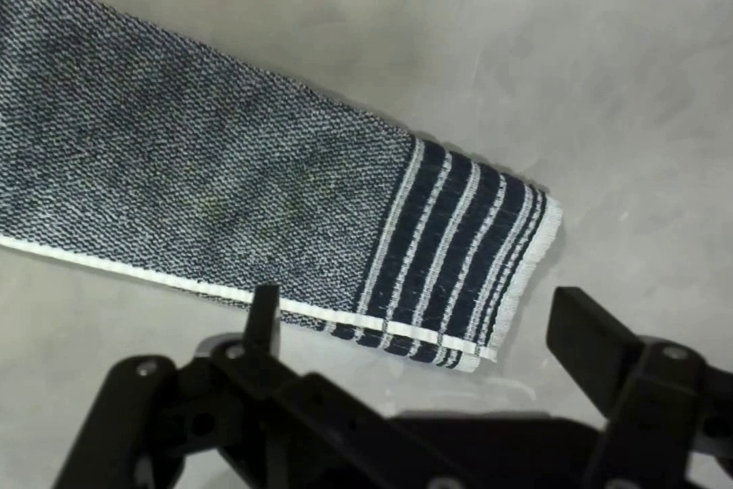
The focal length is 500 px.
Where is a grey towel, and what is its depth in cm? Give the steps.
Pixel: (99, 147)
Edge pixels: (176, 286), (238, 62)
Apparent size = √((238 − 176)² + (286 − 62)²) = 232 px
Real size ≈ 13.7 cm
Depth = focal length × real size / apparent size = 500 × 13.7 / 232 = 29.5 cm
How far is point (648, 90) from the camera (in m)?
0.328
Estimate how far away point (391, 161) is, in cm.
29.9
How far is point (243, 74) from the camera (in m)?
0.278
